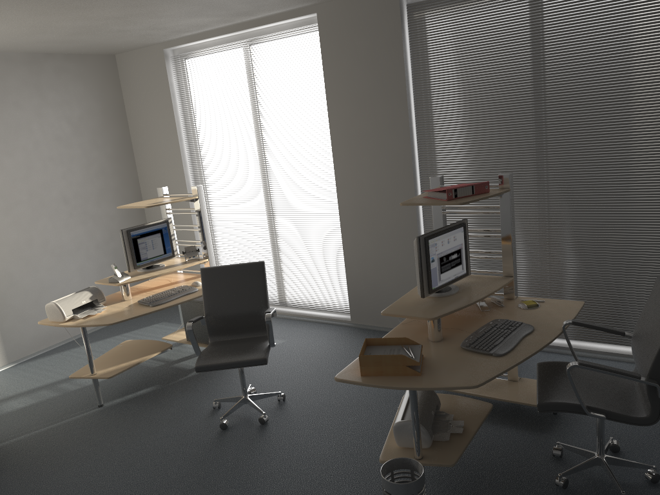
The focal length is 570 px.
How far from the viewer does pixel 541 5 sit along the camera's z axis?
4090 mm

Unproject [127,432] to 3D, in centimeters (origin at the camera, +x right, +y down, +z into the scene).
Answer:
(-146, 133, 413)

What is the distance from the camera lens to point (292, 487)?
3293mm

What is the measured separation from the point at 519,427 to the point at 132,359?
305cm

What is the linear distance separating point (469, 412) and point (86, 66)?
5399mm

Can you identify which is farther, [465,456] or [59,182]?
[59,182]

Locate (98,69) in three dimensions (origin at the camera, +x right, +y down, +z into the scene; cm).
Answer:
(-258, -198, 637)

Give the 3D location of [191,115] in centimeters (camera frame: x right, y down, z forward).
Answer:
(-153, -147, 634)

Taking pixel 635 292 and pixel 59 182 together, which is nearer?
pixel 635 292

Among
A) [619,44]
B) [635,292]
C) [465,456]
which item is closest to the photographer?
[465,456]

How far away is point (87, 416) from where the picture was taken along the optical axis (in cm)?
444

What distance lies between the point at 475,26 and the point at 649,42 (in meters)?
1.21

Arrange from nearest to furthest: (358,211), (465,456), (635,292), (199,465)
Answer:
1. (465,456)
2. (199,465)
3. (635,292)
4. (358,211)

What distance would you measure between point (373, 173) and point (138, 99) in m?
3.10

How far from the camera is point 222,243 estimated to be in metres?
6.45

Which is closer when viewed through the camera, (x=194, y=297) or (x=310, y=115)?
(x=194, y=297)

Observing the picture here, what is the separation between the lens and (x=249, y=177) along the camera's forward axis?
6.00m

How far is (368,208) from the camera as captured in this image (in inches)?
205

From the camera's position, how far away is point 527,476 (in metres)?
3.15

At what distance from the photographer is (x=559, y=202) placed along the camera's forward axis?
4.36 m

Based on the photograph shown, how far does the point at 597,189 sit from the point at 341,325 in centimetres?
267

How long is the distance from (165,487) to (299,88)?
11.8 feet

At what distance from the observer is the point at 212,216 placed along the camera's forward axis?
6.43 meters
